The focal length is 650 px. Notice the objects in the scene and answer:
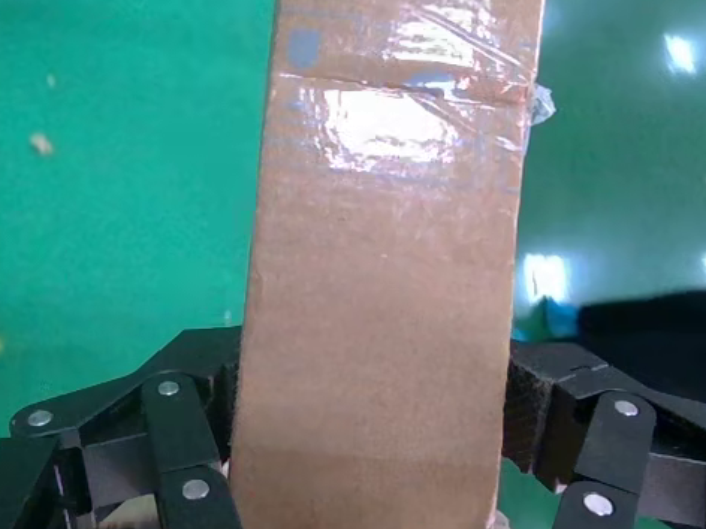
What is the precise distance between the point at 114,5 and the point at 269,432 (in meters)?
0.559

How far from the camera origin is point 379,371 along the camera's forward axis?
124mm

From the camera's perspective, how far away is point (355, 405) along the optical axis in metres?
0.123

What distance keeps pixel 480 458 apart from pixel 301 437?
35 mm

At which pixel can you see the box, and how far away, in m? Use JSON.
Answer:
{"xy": [385, 266], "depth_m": 0.124}

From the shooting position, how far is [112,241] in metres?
0.539

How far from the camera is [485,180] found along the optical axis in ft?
0.414

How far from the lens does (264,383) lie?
0.400 ft

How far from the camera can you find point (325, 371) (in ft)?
0.403

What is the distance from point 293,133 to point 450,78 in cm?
3.1

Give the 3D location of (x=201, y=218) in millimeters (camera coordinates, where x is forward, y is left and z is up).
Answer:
(572, 134, 40)

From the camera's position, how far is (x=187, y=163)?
1.890ft

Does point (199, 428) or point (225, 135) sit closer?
point (199, 428)

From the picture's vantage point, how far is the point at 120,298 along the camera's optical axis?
1.751 feet

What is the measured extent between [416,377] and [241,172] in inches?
19.46

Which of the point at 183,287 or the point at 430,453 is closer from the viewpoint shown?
the point at 430,453

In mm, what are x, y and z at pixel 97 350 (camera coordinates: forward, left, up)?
(519, 208, -70)
